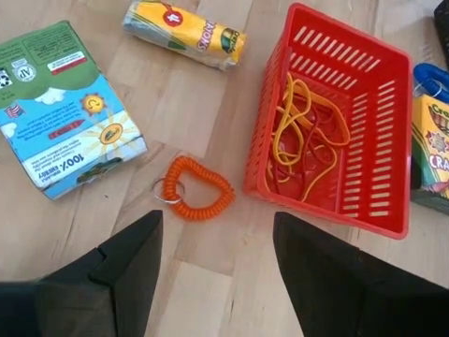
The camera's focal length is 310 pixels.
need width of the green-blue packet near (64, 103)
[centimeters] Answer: Edge to edge, the green-blue packet near (64, 103) spans 7.2 centimeters.
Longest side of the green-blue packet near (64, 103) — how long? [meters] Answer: In real life, the green-blue packet near (64, 103) is about 0.103 meters long.
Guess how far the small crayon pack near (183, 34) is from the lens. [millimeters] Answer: The small crayon pack near (183, 34) sits 233 millimeters from the camera.
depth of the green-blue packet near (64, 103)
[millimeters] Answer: The camera is separated from the green-blue packet near (64, 103) by 194 millimeters.
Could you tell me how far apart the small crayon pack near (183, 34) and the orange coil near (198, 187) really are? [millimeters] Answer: A string stretched from the small crayon pack near (183, 34) to the orange coil near (198, 187) would measure 118 millimeters.
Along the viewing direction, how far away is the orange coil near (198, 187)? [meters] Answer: The range from the camera to the orange coil near (198, 187) is 0.232 meters.
